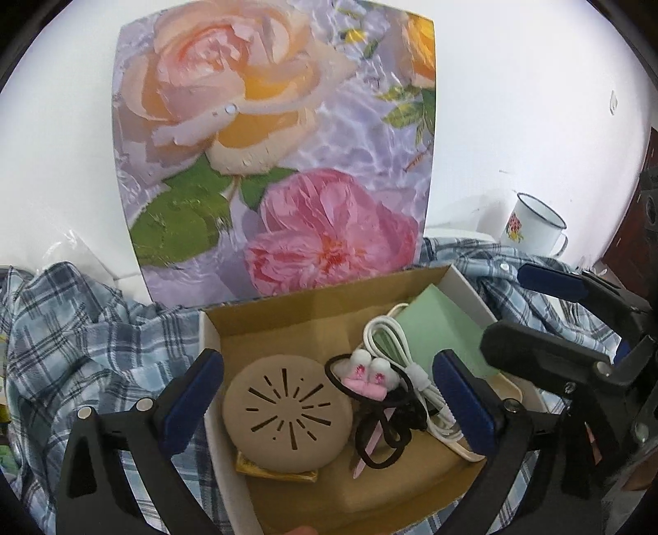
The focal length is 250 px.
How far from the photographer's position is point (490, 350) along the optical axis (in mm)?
76

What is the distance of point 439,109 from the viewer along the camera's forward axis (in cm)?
24.2

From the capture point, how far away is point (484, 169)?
1.086 ft

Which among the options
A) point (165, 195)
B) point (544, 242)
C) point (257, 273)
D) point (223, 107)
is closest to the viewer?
point (223, 107)

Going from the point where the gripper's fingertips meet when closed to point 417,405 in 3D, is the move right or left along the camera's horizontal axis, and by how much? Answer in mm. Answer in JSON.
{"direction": "right", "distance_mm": 61}

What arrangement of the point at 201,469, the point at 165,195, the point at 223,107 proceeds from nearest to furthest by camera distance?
the point at 201,469 → the point at 223,107 → the point at 165,195

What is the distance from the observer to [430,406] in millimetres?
150

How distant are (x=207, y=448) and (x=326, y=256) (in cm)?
19.8

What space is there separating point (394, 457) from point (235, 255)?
0.207 m

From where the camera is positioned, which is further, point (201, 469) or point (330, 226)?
point (330, 226)

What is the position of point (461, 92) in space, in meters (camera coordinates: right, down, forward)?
(0.172, -0.240, 0.228)

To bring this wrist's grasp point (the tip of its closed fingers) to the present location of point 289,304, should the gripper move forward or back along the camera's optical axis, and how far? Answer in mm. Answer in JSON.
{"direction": "forward", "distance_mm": 71}

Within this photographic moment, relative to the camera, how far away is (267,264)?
0.230 meters

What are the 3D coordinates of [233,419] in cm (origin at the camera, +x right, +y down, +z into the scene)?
(-5.7, 8.4, 12.6)

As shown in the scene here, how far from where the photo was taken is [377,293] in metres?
0.226

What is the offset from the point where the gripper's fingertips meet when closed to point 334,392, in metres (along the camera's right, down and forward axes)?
(0.004, 0.038, 0.018)

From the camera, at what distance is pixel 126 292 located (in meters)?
0.239

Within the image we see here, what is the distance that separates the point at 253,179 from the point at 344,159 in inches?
3.10

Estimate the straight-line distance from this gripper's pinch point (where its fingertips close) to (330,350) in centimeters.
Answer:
7.9

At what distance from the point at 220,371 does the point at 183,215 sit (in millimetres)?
145

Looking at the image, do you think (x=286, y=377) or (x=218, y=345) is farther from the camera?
(x=218, y=345)

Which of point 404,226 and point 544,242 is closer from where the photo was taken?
point 404,226

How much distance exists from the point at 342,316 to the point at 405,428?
0.114m

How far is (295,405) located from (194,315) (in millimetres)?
135

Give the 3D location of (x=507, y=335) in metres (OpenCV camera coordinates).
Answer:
(0.063, 0.020, 0.071)

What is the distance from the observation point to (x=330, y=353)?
20.3 cm

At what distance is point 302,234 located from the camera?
225 mm
